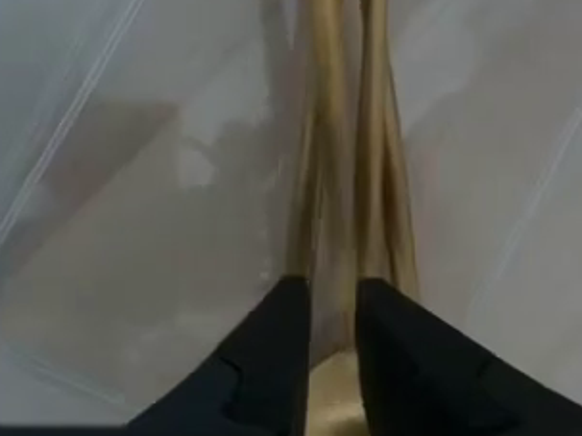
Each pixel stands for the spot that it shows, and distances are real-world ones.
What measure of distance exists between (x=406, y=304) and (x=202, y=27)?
3.25 inches

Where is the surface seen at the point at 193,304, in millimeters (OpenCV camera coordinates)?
(-23, 20, 148)

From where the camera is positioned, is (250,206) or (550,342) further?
(550,342)

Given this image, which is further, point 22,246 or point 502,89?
point 502,89

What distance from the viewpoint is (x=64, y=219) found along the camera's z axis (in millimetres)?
137

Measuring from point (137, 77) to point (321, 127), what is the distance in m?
0.043

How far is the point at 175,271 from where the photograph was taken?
14.6 cm

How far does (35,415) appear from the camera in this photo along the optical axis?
5.52 inches

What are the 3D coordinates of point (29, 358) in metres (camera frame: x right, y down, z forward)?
(-0.058, 0.031, 0.138)

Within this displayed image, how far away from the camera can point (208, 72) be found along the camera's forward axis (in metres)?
0.141

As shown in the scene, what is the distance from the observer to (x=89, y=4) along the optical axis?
0.132 meters

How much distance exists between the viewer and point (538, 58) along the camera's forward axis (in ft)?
0.563

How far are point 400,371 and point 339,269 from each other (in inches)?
2.63

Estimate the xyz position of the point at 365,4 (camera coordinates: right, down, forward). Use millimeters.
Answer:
(16, -47, 136)

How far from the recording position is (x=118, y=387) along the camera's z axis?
0.145 m

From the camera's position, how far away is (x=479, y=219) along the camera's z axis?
6.76 inches

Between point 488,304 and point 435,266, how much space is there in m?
0.022

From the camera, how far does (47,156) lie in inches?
5.25

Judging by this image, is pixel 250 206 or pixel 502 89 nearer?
pixel 250 206

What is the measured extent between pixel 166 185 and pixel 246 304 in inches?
1.36

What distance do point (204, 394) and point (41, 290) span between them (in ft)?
0.283
